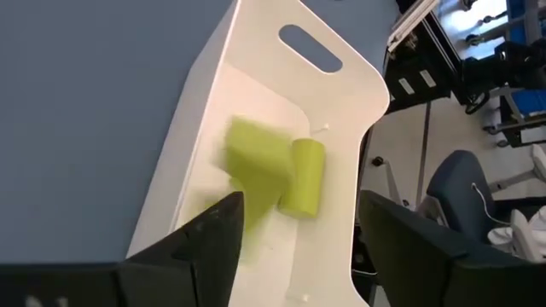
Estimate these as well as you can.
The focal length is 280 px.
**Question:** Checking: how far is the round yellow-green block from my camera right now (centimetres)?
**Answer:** 21.2

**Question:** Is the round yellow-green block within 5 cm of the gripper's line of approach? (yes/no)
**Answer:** yes

